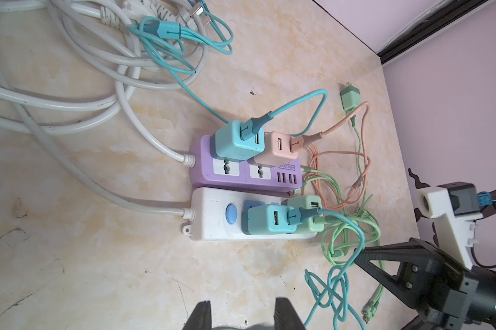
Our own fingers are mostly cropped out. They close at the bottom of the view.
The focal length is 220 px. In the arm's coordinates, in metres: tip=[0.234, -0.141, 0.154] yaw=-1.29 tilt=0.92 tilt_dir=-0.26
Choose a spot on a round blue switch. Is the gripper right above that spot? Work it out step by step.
Round blue switch: at (230, 211)
Where the gripper would land: (154, 283)
Error right in the image ≈ 0.064 m
Error up in the image ≈ 0.068 m
Image right, in the arm's axes = (cos(yaw), sin(yaw)) = (cos(-1.29), sin(-1.29)) = (0.277, -0.961)
Image up, in the arm's axes = (-sin(yaw), cos(yaw)) = (0.961, 0.277)
Move = error right * image right + error up * image up = 0.064 * (0.277, -0.961) + 0.068 * (0.961, 0.277) = (0.083, -0.043) m
New position = tip + move = (0.234, -0.141) + (0.083, -0.043) = (0.317, -0.184) m
Distance to move = sqrt(0.083^2 + (-0.043)^2) = 0.093 m
Lined up (within 0.02 m)? 0.093 >= 0.02, so no
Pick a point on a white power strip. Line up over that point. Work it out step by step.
White power strip: at (210, 226)
Where the gripper would land: (154, 283)
Error right in the image ≈ 0.043 m
Error up in the image ≈ 0.051 m
Image right, in the arm's axes = (cos(yaw), sin(yaw)) = (cos(-1.29), sin(-1.29)) = (0.277, -0.961)
Image up, in the arm's axes = (-sin(yaw), cos(yaw)) = (0.961, 0.277)
Move = error right * image right + error up * image up = 0.043 * (0.277, -0.961) + 0.051 * (0.961, 0.277) = (0.061, -0.027) m
New position = tip + move = (0.234, -0.141) + (0.061, -0.027) = (0.295, -0.168) m
Distance to move = sqrt(0.061^2 + (-0.027)^2) = 0.067 m
Lined up to begin with (within 0.02 m)? 0.067 >= 0.02, so no
